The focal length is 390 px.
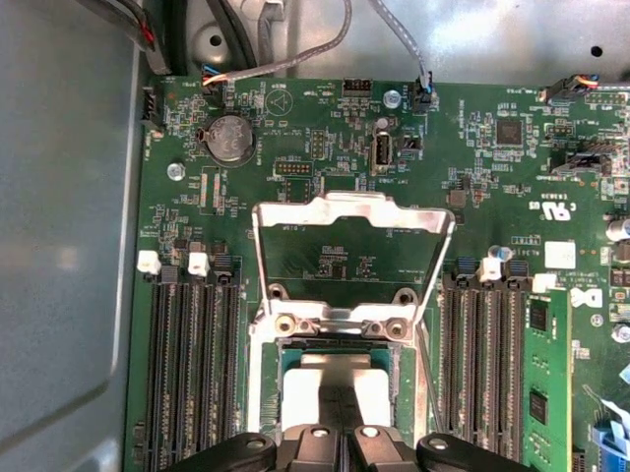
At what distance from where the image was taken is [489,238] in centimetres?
16.8

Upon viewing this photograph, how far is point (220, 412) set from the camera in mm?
164

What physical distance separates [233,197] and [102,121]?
0.058 m

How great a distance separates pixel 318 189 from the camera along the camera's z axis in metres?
0.171

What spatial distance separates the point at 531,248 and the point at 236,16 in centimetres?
17.8

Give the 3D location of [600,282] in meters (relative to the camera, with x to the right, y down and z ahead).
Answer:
(0.123, 0.018, 0.166)

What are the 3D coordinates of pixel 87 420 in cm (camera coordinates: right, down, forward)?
(-8.5, 6.7, 14.3)

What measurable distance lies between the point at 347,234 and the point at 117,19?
0.378ft

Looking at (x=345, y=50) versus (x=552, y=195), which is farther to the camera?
(x=345, y=50)

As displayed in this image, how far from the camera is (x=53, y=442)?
0.125 metres

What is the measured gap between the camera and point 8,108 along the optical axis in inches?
4.10

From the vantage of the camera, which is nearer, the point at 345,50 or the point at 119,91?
the point at 119,91

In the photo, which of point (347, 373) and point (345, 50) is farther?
point (345, 50)

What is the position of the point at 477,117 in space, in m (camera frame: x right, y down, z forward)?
(0.072, -0.055, 0.171)

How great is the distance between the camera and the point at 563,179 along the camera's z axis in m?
0.169

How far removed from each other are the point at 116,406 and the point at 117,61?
0.142 m

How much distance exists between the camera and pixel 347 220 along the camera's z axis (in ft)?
0.557

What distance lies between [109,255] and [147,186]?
3.5 cm

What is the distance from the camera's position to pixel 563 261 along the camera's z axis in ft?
0.546

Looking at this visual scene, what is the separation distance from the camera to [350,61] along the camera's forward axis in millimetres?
188

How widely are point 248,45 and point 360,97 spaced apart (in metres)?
0.064
